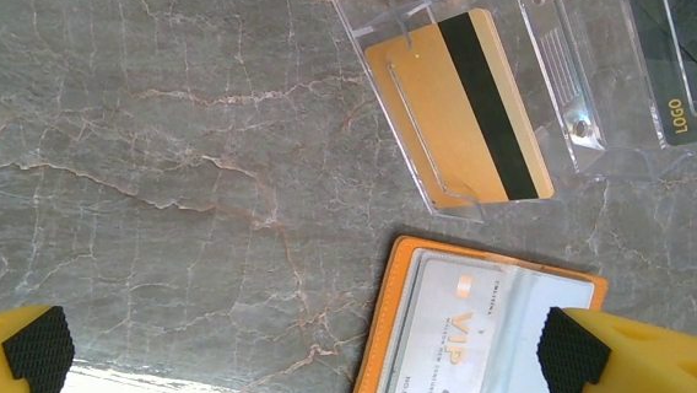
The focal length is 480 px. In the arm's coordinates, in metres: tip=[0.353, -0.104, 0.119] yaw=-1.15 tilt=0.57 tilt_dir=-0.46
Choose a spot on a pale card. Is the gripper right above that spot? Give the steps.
Pale card: at (464, 346)
Going straight down, the gripper lands at: (186, 215)
Error right in the image ≈ 0.134 m
Error up in the image ≈ -0.080 m
Image right, in the arm's axes = (cos(yaw), sin(yaw)) = (cos(-1.15), sin(-1.15)) = (0.408, -0.913)
Image up, in the arm's axes = (-sin(yaw), cos(yaw)) = (0.913, 0.408)
Move = error right × image right + error up × image up = 0.134 × (0.408, -0.913) + (-0.080) × (0.913, 0.408) = (-0.018, -0.155) m
Goal = tip + move = (0.353, -0.104) + (-0.018, -0.155) = (0.335, -0.259) m
Distance to move = √((-0.018)² + (-0.155)²) = 0.156 m
Lined up (within 0.02 m)? 0.156 ≥ 0.02, so no
